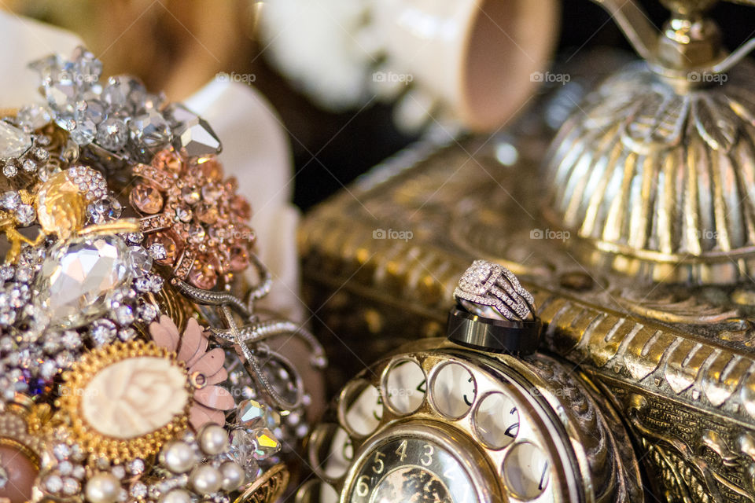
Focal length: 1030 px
A string stretched from the telephone dial finger hole at [361, 408] to the gold filigree setting at [94, 431] would measure 7 centimeters.
A straight line from the black wedding band at [493, 333] to the large clear crystal stone at [82, 279] would be 9 centimeters long.
The range from the camera to the black wedding band at [493, 333] is 24 centimeters.
